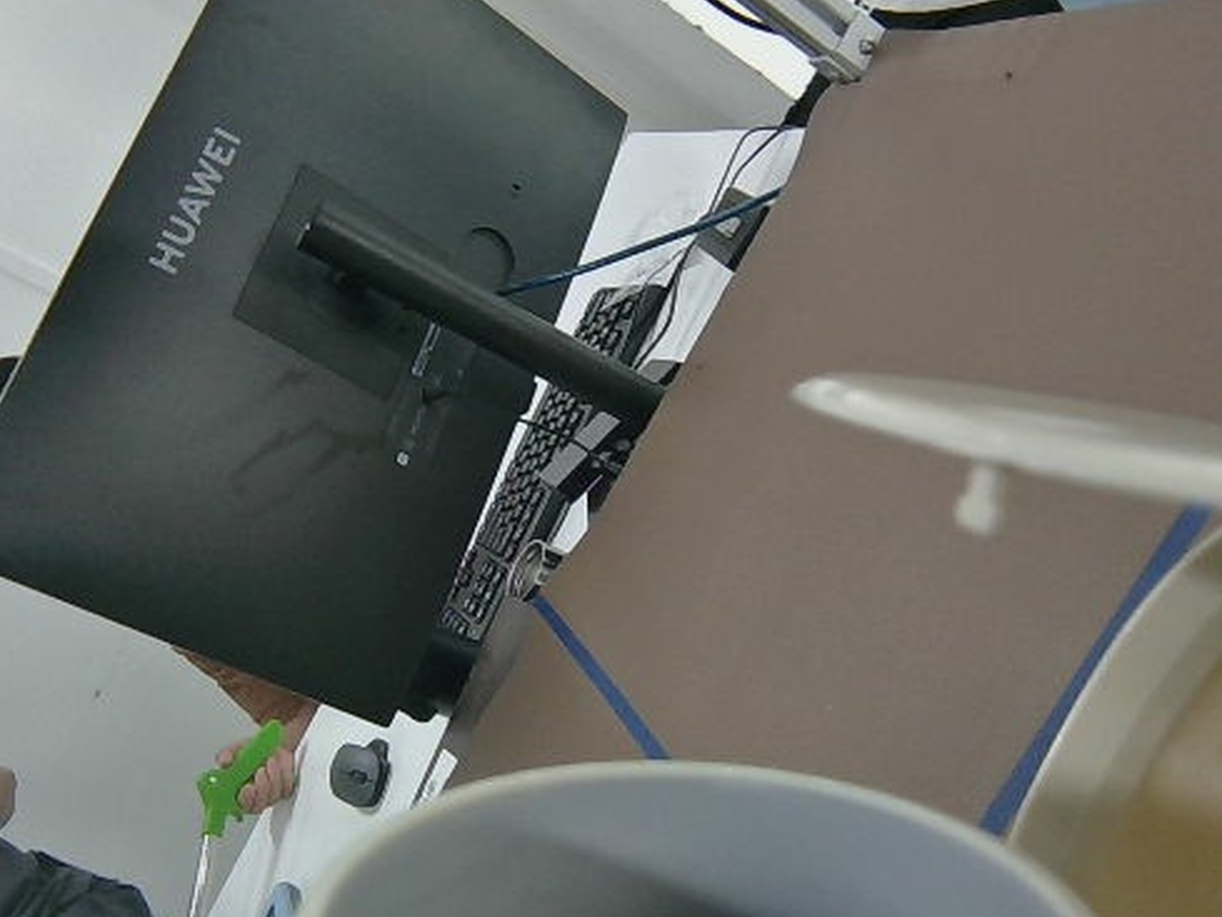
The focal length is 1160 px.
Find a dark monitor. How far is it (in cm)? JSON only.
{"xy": [236, 456], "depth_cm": 76.2}
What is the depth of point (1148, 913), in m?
0.205
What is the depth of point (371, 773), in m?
1.161
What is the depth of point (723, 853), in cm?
15.6
